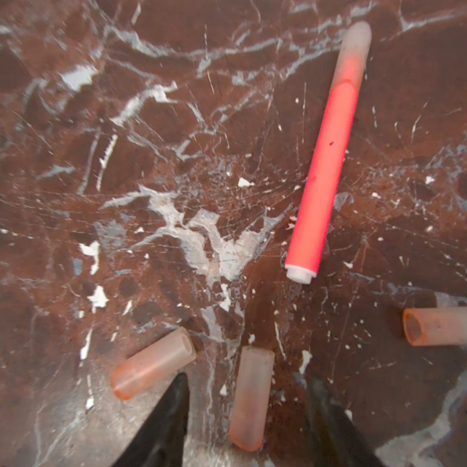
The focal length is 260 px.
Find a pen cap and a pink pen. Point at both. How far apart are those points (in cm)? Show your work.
Pen cap: pixel (250, 399), depth ≈ 12.5 cm
Pink pen: pixel (324, 162), depth ≈ 13.0 cm
Difference in the image plane ≈ 11.3 cm
Depth difference = 13.0 − 12.5 = 0.5 cm
Straight-line distance = √(difference in the image plane² + depth difference²) = √(11.3² + 0.5²) = 11.3 cm
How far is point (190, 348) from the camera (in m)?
0.124
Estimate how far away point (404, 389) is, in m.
0.123
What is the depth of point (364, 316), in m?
0.130
